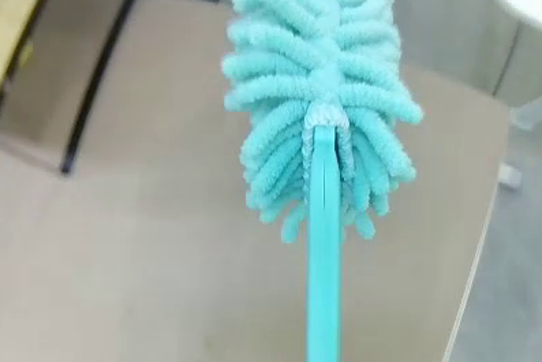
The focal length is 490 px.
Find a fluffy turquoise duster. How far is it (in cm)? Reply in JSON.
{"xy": [318, 48], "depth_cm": 14.9}
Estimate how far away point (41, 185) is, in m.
0.428
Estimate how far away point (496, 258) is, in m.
1.310
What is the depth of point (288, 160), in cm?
15.8
